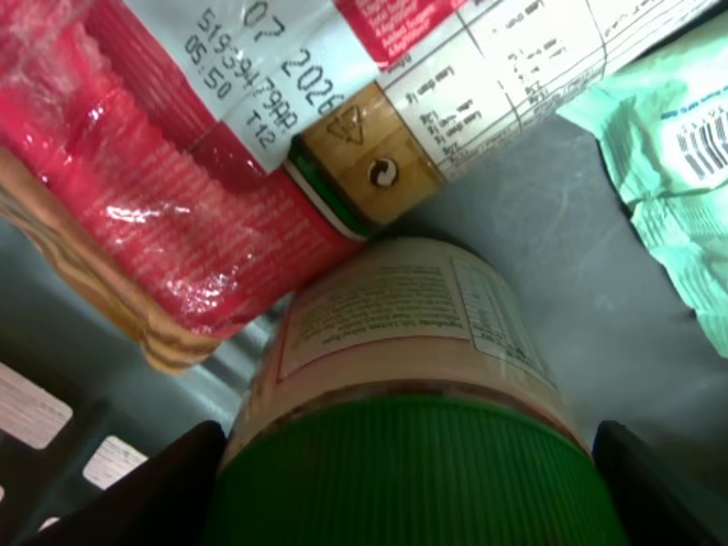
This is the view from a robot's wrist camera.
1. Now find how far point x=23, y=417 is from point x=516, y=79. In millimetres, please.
128 mm
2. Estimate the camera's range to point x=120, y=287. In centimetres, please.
10.0 cm
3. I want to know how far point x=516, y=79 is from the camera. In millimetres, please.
76 mm
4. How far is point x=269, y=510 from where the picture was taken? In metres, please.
0.065 m
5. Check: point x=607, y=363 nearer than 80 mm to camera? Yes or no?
no
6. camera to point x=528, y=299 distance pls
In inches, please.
5.1 in
